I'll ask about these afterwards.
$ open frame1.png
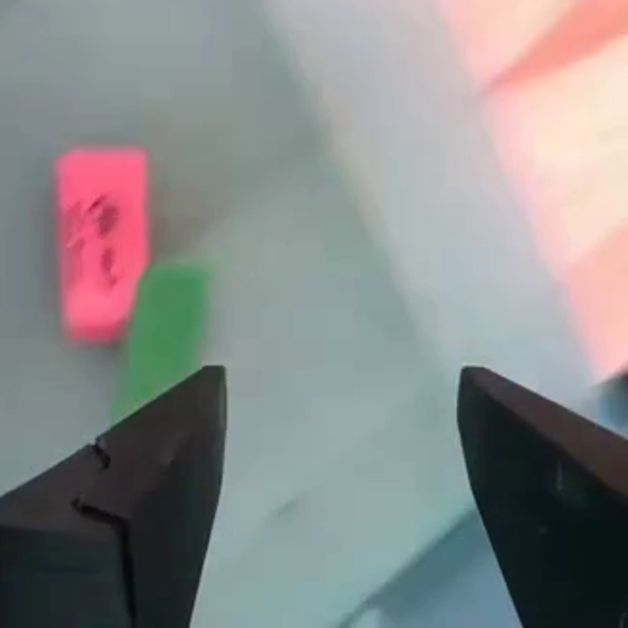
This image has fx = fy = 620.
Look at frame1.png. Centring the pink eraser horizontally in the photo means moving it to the right.
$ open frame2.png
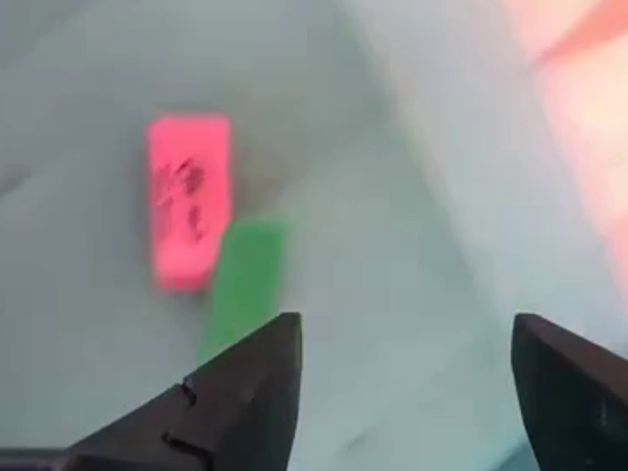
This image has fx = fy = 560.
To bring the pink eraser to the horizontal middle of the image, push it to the right.
